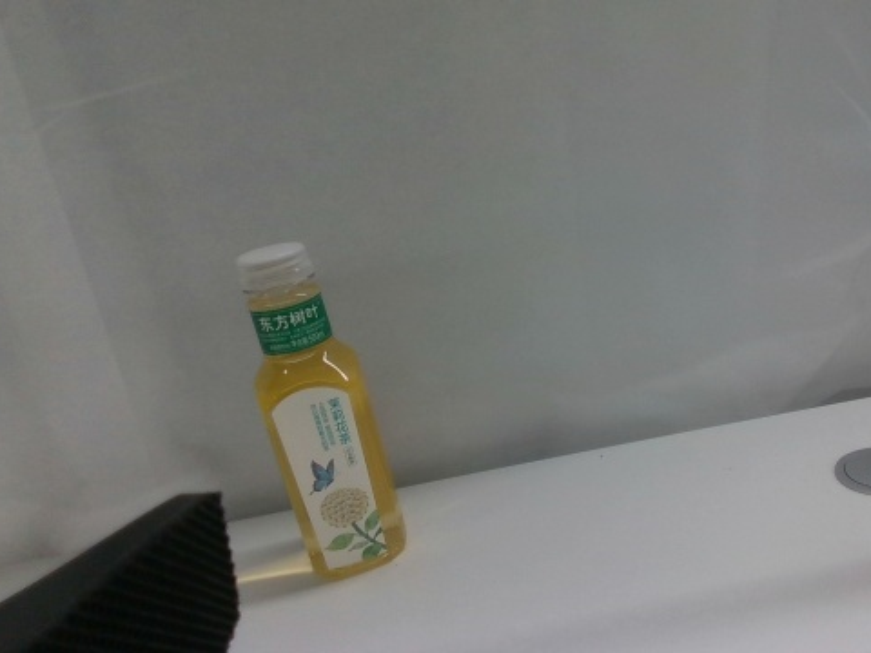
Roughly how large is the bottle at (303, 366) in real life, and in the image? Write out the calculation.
Physical size ≈ 21.3 cm
Edges: (268, 245), (363, 569)
Size in pixels = sqrt((363 - 268)^2 + (569 - 245)^2) = 338 px
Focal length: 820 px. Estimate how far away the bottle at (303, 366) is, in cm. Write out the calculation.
Distance = focal length * physical size / size in pixels = 820 * 21.3 / 338 = 51.7 cm
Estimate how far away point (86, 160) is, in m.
0.54
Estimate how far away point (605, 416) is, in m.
0.65
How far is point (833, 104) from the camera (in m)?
0.58
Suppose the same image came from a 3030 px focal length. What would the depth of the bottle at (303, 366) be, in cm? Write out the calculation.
Distance = focal length * physical size / size in pixels = 3030 * 21.3 / 338 = 190.9 cm
